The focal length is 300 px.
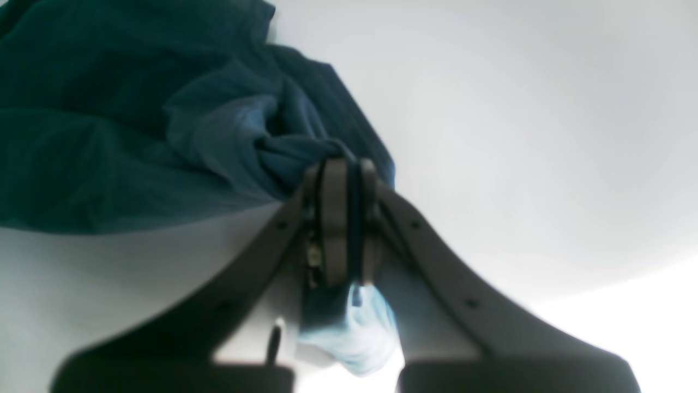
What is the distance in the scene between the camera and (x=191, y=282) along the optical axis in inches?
8.03

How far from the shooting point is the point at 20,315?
197 millimetres

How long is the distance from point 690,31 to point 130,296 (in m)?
0.54

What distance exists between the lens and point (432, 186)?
9.14 inches

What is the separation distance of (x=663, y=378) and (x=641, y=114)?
20.5 cm

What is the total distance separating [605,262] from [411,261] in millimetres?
229

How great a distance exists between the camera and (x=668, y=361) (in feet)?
0.66

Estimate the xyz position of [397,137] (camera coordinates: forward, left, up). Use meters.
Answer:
(0.244, -0.039, 0.049)

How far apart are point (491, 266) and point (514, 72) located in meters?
0.17

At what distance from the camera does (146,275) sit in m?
0.20

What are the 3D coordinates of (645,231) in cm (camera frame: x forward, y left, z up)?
(22.4, -22.5, -2.6)

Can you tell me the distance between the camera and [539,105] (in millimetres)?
254

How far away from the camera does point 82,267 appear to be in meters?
0.20

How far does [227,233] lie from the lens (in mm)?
212

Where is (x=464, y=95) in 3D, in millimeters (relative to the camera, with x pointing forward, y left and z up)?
(256, -99, 87)

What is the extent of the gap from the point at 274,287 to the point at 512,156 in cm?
23.4

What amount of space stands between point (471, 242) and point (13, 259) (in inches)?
12.96

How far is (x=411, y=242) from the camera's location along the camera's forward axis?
0.250 ft
